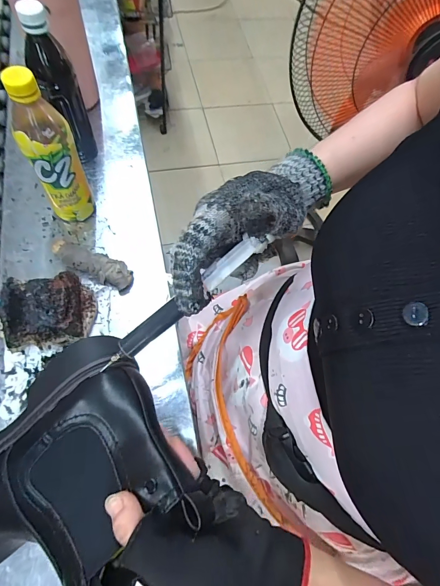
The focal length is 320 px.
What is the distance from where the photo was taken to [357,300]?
170 millimetres

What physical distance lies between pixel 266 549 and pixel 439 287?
186 mm

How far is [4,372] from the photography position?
397mm

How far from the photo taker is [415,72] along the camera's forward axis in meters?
0.52

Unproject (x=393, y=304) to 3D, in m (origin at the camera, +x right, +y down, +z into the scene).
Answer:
(0.084, 0.005, 0.158)

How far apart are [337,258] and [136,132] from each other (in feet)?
1.74

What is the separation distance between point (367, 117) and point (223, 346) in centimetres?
28.1

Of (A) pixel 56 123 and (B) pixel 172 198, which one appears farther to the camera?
(B) pixel 172 198

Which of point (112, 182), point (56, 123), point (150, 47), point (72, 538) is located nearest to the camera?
point (72, 538)

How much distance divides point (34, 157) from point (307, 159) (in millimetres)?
310

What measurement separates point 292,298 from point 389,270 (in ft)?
0.48

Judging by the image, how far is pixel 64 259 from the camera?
43.6 centimetres

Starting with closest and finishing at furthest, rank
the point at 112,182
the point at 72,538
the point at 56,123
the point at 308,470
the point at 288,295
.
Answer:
the point at 72,538 → the point at 308,470 → the point at 288,295 → the point at 56,123 → the point at 112,182

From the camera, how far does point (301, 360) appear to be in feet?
0.85

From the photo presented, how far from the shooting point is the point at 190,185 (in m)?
1.59

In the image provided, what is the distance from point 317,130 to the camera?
735 mm

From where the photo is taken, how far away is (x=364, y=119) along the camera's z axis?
0.992 ft

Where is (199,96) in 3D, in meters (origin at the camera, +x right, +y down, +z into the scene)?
(-0.107, -1.056, 1.648)

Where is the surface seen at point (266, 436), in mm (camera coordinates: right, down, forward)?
(40, 124, 289)

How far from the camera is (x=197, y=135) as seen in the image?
156.2 cm

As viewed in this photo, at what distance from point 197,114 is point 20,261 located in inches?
57.44

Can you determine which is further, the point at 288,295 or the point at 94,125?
the point at 94,125

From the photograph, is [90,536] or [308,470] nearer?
[90,536]
